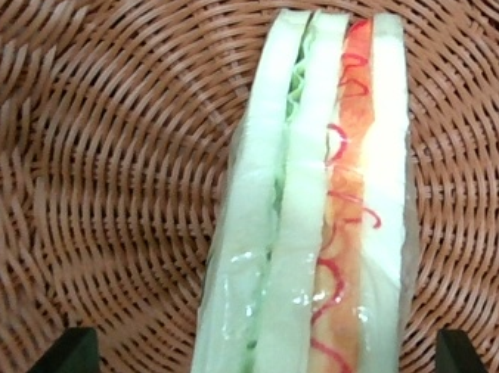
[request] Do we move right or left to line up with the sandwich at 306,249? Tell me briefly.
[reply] I'm going with right.
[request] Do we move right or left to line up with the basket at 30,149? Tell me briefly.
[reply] I'm going with left.
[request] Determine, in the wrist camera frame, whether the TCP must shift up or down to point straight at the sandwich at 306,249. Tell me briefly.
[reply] Direction: up.
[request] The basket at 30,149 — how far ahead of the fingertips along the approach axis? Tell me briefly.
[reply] Roughly 79 millimeters.
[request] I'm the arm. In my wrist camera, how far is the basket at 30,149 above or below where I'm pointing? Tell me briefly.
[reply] Target offset 42 millimeters up.
